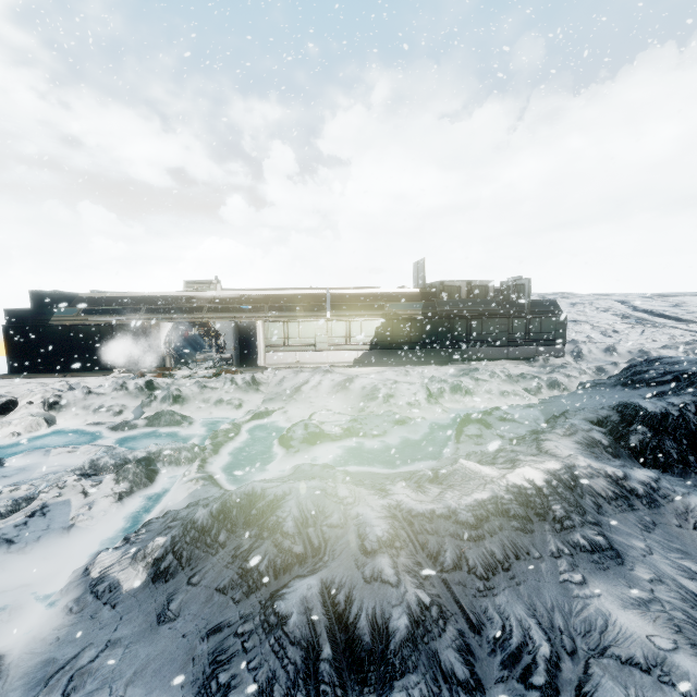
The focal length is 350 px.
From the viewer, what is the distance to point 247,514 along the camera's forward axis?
5.83 meters

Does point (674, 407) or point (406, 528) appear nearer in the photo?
point (406, 528)

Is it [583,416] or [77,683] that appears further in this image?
[583,416]

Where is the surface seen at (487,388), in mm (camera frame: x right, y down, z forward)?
(6655, 1905, 16703)

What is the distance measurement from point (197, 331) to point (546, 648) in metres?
28.7

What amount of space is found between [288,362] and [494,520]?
16152 millimetres

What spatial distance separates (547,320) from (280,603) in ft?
70.5

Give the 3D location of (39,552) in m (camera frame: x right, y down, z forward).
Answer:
(-6.03, 3.99, 6.81)

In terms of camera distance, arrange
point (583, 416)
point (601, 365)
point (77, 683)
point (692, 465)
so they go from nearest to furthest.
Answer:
1. point (77, 683)
2. point (692, 465)
3. point (583, 416)
4. point (601, 365)

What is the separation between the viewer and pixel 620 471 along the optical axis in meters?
7.03

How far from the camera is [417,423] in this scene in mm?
13680

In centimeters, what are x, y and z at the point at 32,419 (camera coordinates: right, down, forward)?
(-1217, 274, 1341)

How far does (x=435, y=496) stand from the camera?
6125 millimetres

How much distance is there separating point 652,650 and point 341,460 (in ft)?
26.0

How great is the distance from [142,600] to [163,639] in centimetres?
101

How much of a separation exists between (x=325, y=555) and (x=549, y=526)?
349 centimetres

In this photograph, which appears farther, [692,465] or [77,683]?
[692,465]

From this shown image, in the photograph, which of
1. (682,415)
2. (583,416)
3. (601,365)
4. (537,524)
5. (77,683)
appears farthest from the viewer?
(601,365)

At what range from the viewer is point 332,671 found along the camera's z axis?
3691 mm

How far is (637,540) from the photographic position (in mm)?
5648

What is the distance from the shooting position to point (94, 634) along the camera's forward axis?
487 cm

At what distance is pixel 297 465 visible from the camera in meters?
10.1

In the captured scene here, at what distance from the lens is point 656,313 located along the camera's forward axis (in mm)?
35750
